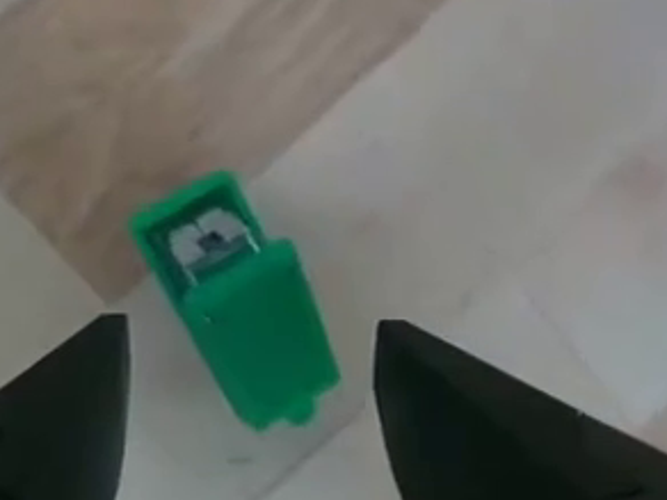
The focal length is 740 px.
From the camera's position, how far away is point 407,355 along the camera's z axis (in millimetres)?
95

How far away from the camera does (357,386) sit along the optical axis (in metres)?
0.134

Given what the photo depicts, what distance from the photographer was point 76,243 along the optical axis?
0.113 meters

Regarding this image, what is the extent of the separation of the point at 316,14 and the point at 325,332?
5.3 cm

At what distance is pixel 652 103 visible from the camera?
0.476 feet

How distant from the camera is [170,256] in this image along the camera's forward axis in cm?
11.2

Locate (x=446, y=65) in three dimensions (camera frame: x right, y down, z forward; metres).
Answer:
(0.018, -0.031, 0.130)

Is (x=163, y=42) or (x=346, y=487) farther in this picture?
(x=346, y=487)

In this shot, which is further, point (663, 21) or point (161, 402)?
point (663, 21)

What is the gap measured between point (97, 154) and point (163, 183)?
0.038 ft

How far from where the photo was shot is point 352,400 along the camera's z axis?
0.134 meters

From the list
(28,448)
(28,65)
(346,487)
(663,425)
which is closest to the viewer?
(28,448)

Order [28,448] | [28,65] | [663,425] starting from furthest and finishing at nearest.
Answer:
[663,425]
[28,65]
[28,448]

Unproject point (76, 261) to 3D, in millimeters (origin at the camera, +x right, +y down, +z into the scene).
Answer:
(-41, 2, 113)

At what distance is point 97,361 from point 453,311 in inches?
2.82

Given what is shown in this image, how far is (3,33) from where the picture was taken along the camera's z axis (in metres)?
0.104

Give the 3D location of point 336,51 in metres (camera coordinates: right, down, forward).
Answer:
(0.000, -0.033, 0.123)

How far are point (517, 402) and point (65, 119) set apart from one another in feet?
0.245

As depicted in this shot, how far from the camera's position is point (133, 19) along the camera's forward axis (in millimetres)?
111

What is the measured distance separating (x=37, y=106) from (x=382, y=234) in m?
0.061

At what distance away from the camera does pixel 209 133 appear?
11.8 cm

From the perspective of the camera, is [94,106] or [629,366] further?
[629,366]

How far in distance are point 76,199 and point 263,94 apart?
0.113ft
